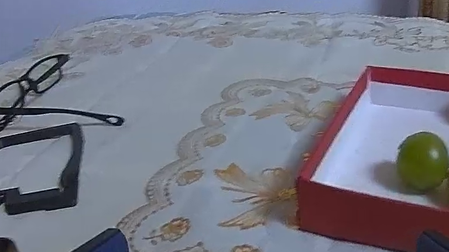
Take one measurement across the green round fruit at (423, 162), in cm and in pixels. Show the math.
Actual size ≈ 3.8 cm
Edge pixels: (420, 194), (426, 131)
Size in the image = sqrt((426 - 420)^2 + (194 - 131)^2) = 63 px
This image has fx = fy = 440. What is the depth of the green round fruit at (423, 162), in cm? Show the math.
Distance = focal length * actual size / size in the image = 440 * 3.8 / 63 = 26.5 cm
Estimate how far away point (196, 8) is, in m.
0.998
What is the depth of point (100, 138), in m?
0.343
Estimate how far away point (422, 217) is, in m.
0.198
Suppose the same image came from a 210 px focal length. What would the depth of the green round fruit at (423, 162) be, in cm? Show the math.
Distance = focal length * actual size / size in the image = 210 * 3.8 / 63 = 12.7 cm
